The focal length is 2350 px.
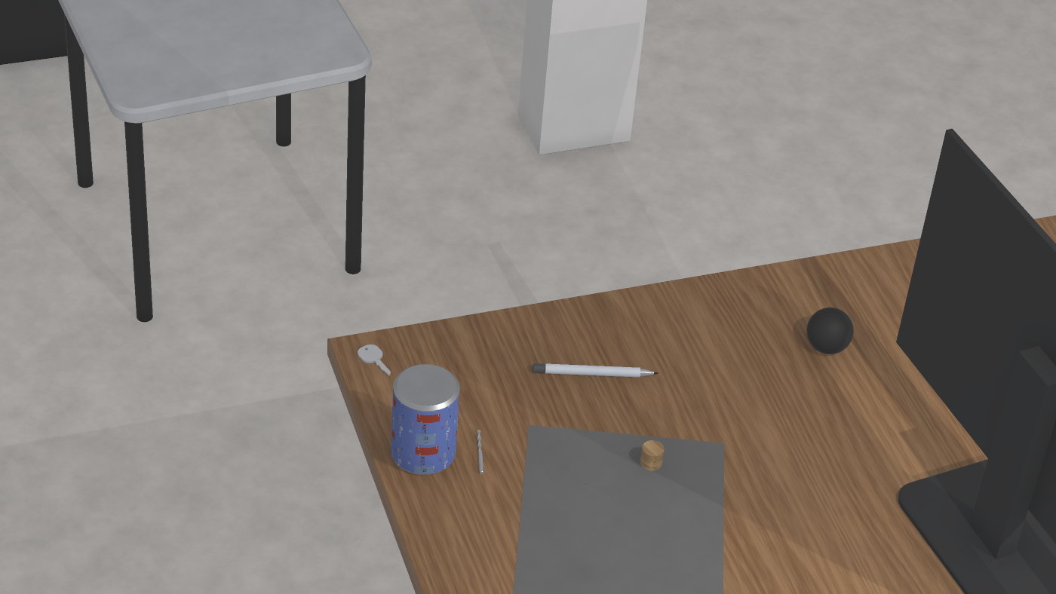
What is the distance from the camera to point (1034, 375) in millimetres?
2447

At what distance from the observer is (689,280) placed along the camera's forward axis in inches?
115.61

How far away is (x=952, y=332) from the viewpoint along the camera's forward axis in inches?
103.67

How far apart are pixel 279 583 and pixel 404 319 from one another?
25.01 inches

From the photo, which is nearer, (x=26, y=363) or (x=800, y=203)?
(x=26, y=363)

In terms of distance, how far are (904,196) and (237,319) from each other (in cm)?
128.4

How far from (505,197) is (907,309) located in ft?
5.601

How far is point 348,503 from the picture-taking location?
3748 mm

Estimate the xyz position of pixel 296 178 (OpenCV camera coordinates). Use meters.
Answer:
(-0.427, -0.219, 4.341)

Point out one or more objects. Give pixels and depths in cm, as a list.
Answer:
- cylinder (652,455): 267.2 cm
- can (425,419): 259.6 cm

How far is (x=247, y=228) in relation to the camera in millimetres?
4228

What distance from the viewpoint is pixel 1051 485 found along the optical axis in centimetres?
251.7

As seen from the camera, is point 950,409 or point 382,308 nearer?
point 950,409

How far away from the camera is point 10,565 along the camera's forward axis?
3.608 metres

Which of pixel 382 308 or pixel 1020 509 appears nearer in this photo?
pixel 1020 509

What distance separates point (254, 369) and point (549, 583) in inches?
59.06

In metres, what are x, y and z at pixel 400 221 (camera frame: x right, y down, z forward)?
(-0.231, -0.138, 4.270)

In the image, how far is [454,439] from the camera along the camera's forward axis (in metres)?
2.650
